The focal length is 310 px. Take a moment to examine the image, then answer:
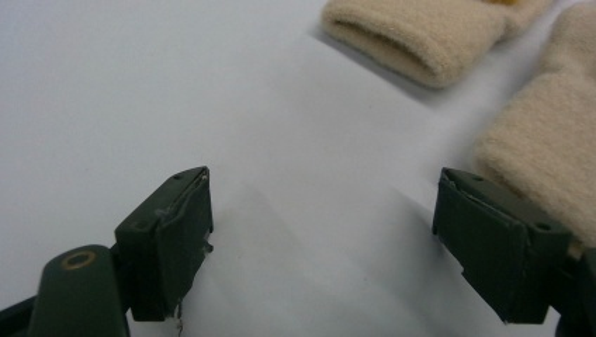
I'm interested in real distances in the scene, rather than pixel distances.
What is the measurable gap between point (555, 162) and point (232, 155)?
0.111m

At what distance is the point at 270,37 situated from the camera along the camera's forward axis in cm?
15.8

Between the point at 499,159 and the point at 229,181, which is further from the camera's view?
the point at 229,181

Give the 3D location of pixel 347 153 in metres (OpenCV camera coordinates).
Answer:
(0.021, -0.006, 0.125)

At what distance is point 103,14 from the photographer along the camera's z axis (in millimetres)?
162

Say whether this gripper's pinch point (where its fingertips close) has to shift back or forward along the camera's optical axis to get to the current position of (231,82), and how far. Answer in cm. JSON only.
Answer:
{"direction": "forward", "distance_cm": 2.9}

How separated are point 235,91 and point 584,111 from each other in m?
0.131

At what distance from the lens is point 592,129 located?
0.327ft

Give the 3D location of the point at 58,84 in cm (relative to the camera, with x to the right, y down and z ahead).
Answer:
(-10.9, -3.8, 13.8)

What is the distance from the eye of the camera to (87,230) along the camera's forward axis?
107 mm

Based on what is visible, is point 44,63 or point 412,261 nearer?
point 412,261

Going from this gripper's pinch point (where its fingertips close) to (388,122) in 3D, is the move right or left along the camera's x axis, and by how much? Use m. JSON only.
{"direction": "right", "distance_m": 0.031}

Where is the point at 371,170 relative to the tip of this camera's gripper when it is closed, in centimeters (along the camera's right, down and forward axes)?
(2.1, -0.6, 0.9)

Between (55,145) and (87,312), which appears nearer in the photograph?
(87,312)

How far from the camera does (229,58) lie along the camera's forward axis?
14.9 centimetres

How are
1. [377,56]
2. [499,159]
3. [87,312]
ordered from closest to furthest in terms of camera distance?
[87,312] → [499,159] → [377,56]

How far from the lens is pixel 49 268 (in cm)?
5.6

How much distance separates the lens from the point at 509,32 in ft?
0.483

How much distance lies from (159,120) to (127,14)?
77mm

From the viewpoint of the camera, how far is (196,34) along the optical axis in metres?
0.157

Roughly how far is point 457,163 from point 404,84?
1.77 inches

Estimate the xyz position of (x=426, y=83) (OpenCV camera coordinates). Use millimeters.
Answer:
(56, -37, 133)

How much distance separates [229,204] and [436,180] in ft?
0.264

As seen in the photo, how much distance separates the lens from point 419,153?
12.6 cm

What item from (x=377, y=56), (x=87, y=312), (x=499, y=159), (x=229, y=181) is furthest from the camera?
(x=377, y=56)

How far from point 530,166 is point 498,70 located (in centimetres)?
7.9

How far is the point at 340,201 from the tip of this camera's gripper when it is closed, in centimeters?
1.0
